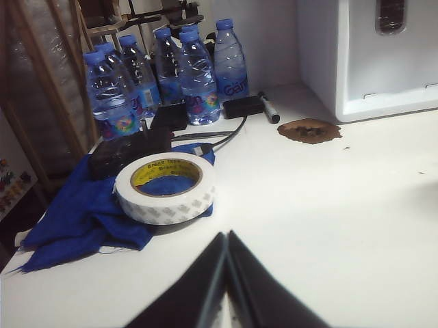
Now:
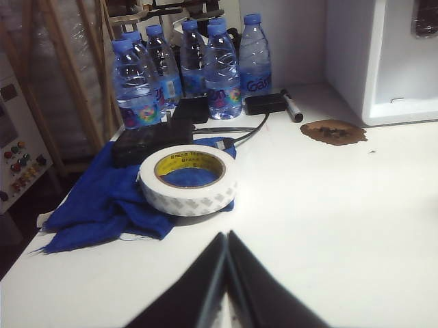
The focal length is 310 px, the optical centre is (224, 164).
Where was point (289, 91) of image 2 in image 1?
[266, 93]
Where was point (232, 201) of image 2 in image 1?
[210, 206]
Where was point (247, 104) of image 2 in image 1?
[225, 108]
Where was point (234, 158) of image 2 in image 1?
[212, 163]
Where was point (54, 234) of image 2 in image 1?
[32, 252]
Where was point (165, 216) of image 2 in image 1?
[144, 226]
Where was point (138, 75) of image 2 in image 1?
[112, 86]
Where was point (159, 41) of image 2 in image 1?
[133, 51]
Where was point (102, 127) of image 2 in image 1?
[87, 139]
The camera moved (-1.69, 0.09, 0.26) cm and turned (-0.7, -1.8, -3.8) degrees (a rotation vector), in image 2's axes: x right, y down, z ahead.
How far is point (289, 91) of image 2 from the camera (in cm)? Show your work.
In image 1: (266, 93)
Lens distortion: small
Without the rotation = (266, 93) rotated by (0.7, 1.8, 3.8) degrees = (281, 92)
Parallax in x = 281 - 289 = -8 px, too small to triangulate
Depth by eye ≈ 67.2 cm
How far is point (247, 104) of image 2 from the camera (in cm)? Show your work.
In image 1: (225, 108)
Lens distortion: small
Without the rotation = (225, 108) rotated by (0.7, 1.8, 3.8) degrees = (239, 105)
Parallax in x = 239 - 247 = -8 px, too small to triangulate
Depth by eye ≈ 60.5 cm
